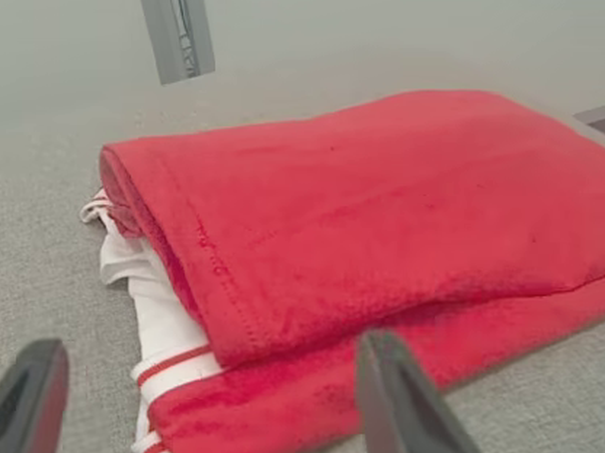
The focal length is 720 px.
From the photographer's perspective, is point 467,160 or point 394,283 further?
point 467,160

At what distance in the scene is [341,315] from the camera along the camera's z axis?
0.227 metres

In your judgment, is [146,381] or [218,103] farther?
[218,103]

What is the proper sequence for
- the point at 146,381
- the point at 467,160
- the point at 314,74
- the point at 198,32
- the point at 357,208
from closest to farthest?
1. the point at 146,381
2. the point at 357,208
3. the point at 467,160
4. the point at 314,74
5. the point at 198,32

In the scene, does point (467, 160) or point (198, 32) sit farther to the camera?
point (198, 32)

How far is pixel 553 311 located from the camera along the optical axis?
0.247 meters

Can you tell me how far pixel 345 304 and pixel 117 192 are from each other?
0.320 feet

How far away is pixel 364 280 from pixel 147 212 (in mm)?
78

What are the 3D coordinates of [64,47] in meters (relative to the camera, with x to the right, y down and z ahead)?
(-0.252, -0.190, 0.753)

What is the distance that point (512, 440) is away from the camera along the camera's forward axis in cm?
21.4

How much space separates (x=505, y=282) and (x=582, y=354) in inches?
1.29

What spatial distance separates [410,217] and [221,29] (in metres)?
0.599

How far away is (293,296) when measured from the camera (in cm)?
22.8

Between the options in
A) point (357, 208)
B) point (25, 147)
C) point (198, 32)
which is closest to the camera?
point (357, 208)

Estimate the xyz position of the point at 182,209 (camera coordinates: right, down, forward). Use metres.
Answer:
(-0.041, -0.006, 0.242)

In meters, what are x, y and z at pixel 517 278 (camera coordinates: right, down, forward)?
(0.070, 0.018, 0.250)

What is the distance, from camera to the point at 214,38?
80.9cm

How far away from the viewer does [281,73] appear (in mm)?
491

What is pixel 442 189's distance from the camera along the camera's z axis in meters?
0.276

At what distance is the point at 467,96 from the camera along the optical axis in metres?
0.353

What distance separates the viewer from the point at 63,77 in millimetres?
767

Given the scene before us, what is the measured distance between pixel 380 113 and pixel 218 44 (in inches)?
20.99

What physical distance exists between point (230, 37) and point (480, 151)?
0.566 meters
